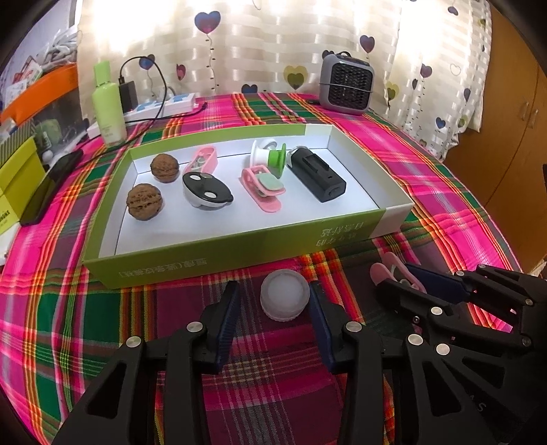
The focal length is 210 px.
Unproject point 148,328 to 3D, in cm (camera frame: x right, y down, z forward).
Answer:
(-7.7, 5.9, 10.4)

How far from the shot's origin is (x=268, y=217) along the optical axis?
0.548ft

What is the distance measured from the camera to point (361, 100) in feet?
1.160

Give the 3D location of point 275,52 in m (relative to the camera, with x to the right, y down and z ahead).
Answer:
(0.005, -0.466, 0.400)

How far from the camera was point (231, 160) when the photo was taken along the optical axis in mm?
216

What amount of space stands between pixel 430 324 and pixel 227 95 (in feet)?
1.802

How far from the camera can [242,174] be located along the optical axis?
0.592 feet

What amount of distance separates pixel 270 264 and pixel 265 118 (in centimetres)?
27.0

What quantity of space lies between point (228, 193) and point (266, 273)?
0.076 metres

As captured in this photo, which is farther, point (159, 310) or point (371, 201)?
point (371, 201)

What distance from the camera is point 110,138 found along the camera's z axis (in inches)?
9.51

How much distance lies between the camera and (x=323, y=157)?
23.4cm

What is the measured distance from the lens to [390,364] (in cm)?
6.2

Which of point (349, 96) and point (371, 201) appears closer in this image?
point (371, 201)

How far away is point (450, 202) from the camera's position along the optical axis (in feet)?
0.692

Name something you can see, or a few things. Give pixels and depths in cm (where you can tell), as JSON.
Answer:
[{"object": "black block", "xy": [318, 173], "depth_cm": 17.9}, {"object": "plaid worktop", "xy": [85, 342]}, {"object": "round white cap", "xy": [284, 300], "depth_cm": 11.3}, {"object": "pink clip", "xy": [263, 188], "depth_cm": 16.0}]

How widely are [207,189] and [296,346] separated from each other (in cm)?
12.8

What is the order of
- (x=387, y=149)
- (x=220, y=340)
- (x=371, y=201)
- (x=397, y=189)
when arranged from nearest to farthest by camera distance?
(x=220, y=340), (x=397, y=189), (x=371, y=201), (x=387, y=149)
